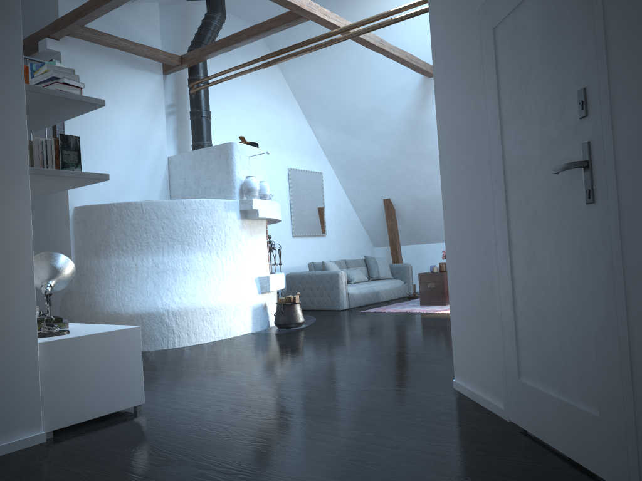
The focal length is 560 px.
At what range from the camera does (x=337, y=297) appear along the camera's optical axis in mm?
8474

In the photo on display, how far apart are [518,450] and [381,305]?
6.48 meters

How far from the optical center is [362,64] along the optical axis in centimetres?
894

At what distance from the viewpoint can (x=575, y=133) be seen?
201cm

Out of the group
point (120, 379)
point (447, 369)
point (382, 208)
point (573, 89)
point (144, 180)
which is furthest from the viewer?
point (382, 208)

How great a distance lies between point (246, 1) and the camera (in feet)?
27.6

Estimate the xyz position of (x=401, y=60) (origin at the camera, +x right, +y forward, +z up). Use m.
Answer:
(1.12, 7.72, 2.50)

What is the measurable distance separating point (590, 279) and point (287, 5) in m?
4.81

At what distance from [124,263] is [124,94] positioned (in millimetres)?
2275

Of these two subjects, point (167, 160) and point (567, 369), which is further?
point (167, 160)

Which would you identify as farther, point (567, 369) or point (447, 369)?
point (447, 369)

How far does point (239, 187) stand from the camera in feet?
22.2

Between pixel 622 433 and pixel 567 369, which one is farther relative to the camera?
pixel 567 369

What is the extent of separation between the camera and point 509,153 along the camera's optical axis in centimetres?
253

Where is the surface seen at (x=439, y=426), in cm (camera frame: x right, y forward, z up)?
(57, 269, -90)

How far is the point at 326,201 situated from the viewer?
10.5 m

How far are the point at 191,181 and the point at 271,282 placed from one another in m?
1.67

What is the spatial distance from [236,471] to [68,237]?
190 inches

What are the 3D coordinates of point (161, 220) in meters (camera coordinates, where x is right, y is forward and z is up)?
(-1.77, 6.17, 0.23)

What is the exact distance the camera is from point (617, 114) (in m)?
1.77

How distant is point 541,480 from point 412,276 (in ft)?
30.6

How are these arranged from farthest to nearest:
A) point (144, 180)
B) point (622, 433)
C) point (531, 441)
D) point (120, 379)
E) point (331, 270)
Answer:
1. point (331, 270)
2. point (144, 180)
3. point (120, 379)
4. point (531, 441)
5. point (622, 433)

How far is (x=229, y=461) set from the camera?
241 centimetres
